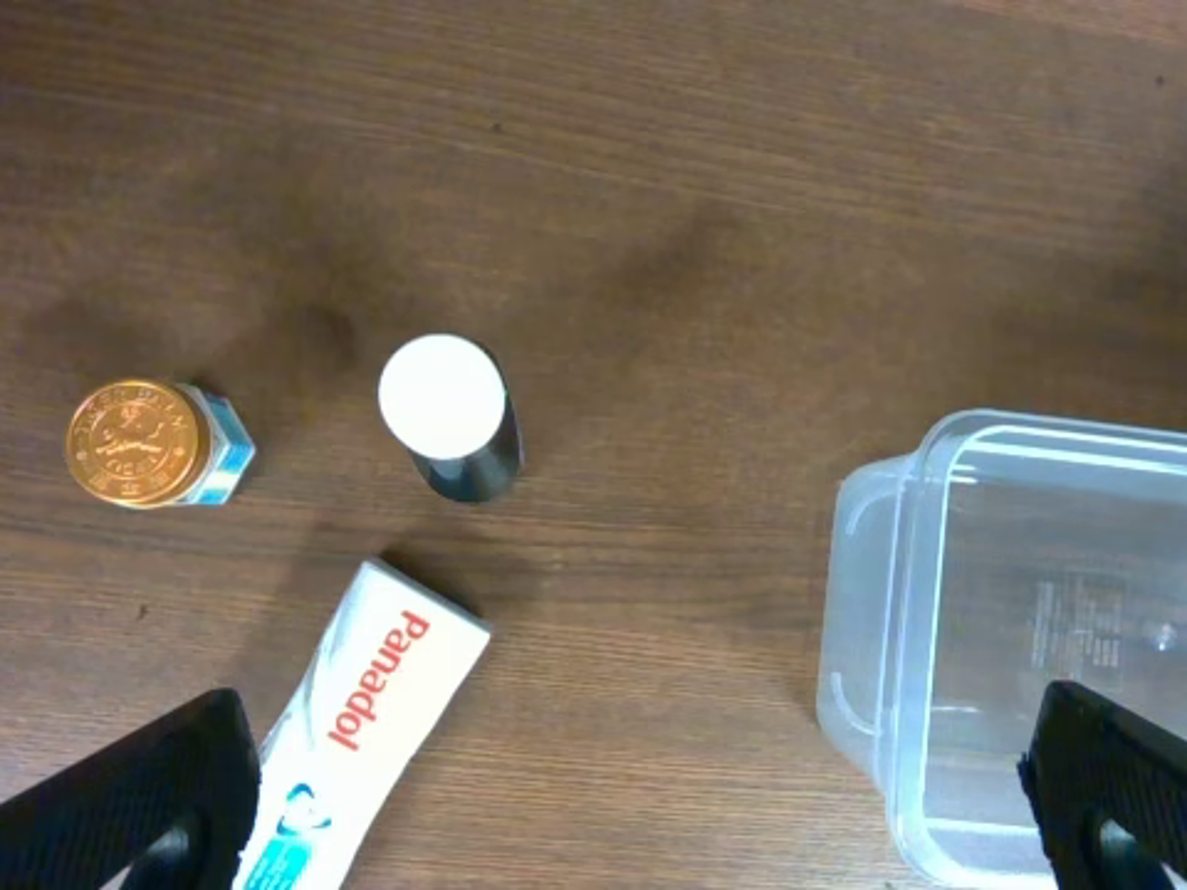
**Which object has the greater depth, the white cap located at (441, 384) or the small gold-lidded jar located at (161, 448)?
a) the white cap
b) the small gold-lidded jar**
b

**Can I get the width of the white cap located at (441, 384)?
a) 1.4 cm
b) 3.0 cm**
b

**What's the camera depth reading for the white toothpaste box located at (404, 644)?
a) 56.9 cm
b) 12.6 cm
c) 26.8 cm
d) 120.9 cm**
c

